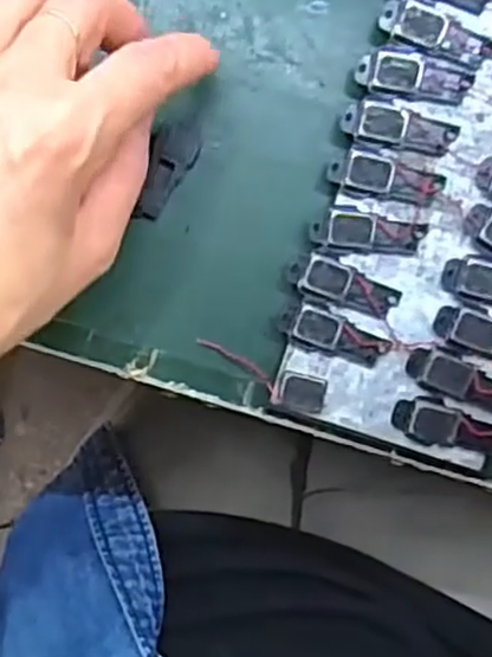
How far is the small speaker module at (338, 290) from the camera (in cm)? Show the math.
Edges: (290, 266), (397, 305)
Physical span ~ 4.1 cm
Span in the image = sqrt((397 - 290)**2 + (305 - 266)**2) = 114 px
Focal length ~ 850 px
Depth = focal length * physical span / span in the image = 850 * 4.1 / 114 = 30.6 cm
